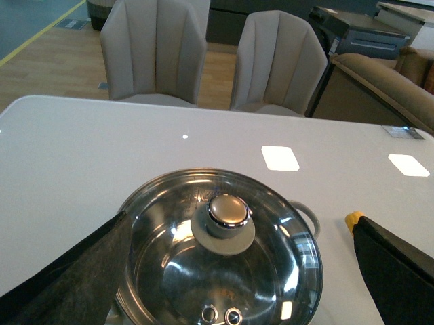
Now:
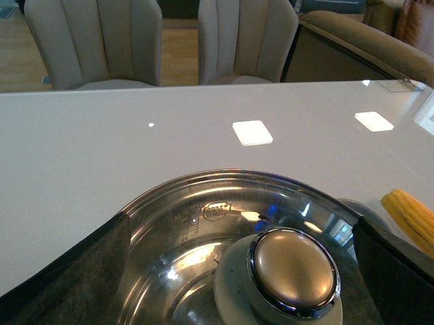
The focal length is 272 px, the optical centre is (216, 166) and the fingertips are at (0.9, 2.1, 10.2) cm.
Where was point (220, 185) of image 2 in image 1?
[214, 179]
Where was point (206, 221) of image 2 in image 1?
[202, 200]
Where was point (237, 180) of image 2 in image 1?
[227, 178]
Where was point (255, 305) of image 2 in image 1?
[208, 225]
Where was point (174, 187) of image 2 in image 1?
[184, 174]
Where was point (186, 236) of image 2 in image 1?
[189, 209]
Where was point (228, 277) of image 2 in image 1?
[199, 215]
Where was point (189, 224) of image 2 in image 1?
[191, 200]
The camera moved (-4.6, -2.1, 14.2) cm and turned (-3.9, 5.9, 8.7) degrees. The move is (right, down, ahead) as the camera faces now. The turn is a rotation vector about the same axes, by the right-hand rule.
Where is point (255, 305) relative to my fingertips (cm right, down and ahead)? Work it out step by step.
Same point in image 1: (208, 225)
Lens distortion: small
Corrected for the turn = (208, 225) rotated by (3.9, -5.9, -8.7) degrees = (188, 209)
Parallax in y = 209 - 305 = -96 px
Pixels from centre = 209 - 166 = 43 px
Depth = (focal length * move down - pixels from centre * move ahead) / parallax = (272 * (-2.1) - 43 * 14.2) / (-96) = (-571.2 - 610.6) / (-96) = -1181.8 / (-96) = 12.3 cm
Right of the camera = (x - centre x) * depth / focal length = (255 - 216) * 12.3 / 272 = 1.8 cm
Down from the camera = (y - centre y) * depth / focal length = (305 - 166) * 12.3 / 272 = 6.3 cm
From the fingertips = (right, down, depth) - fingertips = (1.8, 6.3, 12.3) - (0.9, 2.1, 10.2) = (0.9, 4.2, 2.1) cm
If I closed now, would that point be between the fingertips? no
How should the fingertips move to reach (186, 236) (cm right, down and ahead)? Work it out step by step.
Same point in image 1: (189, 209)
Lens distortion: small
Corrected for the turn = (189, 209) rotated by (3.9, -5.9, -8.7) degrees = (166, 196)
Parallax in y = 196 - 236 = -40 px
Pixels from centre = 196 - 166 = 30 px
Depth = (focal length * move down - pixels from centre * move ahead) / parallax = (272 * (-2.1) - 30 * 14.2) / (-40) = (-571.2 - 426) / (-40) = -997.2 / (-40) = 24.9 cm
Right of the camera = (x - centre x) * depth / focal length = (186 - 216) * 24.9 / 272 = -2.7 cm
Down from the camera = (y - centre y) * depth / focal length = (236 - 166) * 24.9 / 272 = 6.4 cm
From the fingertips = (right, down, depth) - fingertips = (-2.7, 6.4, 24.9) - (0.9, 2.1, 10.2) = (-3.6, 4.3, 14.7) cm
If I closed now, would that point be between the fingertips? no
